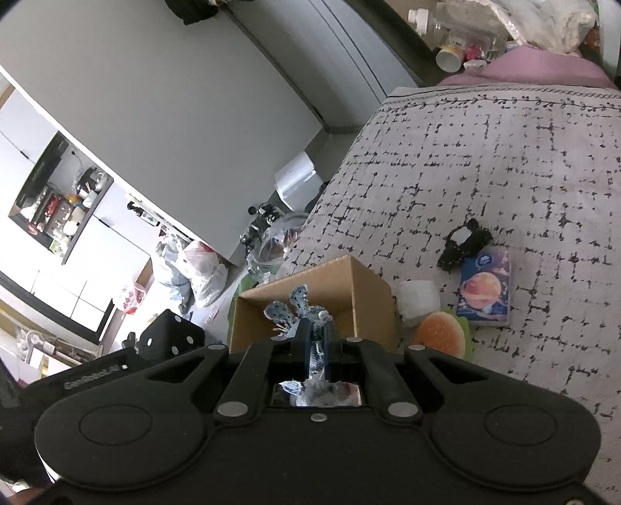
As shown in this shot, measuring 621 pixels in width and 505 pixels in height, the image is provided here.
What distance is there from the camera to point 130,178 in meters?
0.973

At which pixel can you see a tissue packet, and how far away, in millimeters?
(485, 293), 232 millimeters

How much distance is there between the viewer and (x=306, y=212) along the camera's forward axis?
1208 mm

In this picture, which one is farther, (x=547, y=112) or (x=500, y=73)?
(x=500, y=73)

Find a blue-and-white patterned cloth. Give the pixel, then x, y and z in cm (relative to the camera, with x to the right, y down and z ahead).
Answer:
(300, 298), at (-0.9, 2.2, 14.8)

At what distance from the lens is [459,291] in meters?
0.274

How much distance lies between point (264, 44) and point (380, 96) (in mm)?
646

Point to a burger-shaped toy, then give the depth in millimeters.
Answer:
(441, 334), 226 millimeters

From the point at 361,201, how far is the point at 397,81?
914mm

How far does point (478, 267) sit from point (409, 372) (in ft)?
0.701

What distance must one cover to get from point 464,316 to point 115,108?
1296 millimetres

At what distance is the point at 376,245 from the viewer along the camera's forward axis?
0.367 m

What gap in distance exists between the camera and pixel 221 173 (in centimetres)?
123.9

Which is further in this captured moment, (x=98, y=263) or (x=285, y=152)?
(x=98, y=263)

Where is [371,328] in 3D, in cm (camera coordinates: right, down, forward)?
(4.3, 5.9, 23.1)

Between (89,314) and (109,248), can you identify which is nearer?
(109,248)

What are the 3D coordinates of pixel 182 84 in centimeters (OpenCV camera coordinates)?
(-59.1, -74.2, 99.0)

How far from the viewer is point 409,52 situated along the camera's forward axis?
0.511 meters

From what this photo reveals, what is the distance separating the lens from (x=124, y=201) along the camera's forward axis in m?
1.860

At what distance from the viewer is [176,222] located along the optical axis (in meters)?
1.172
